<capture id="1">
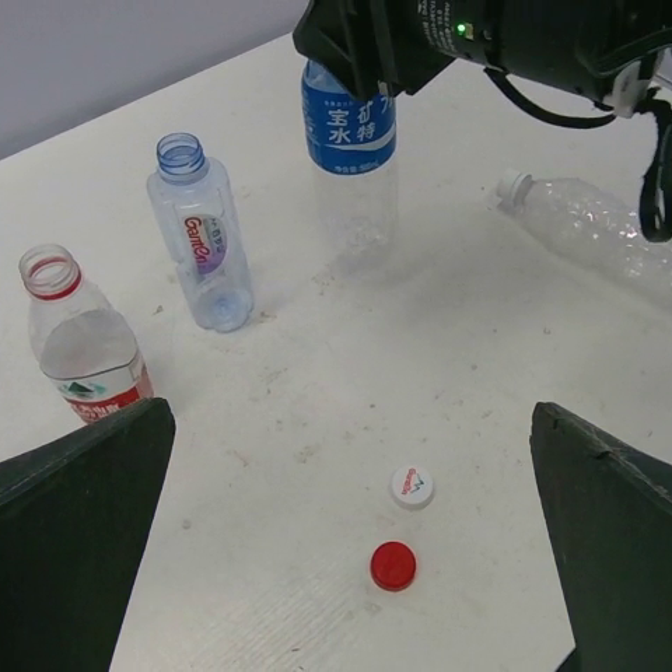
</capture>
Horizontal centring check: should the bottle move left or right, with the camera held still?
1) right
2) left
1
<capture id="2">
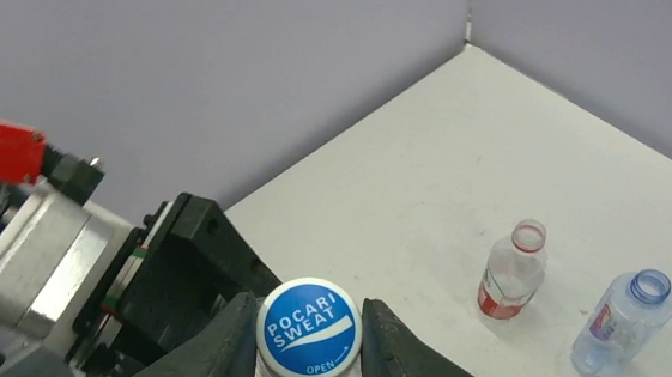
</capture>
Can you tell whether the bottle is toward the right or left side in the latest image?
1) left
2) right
2
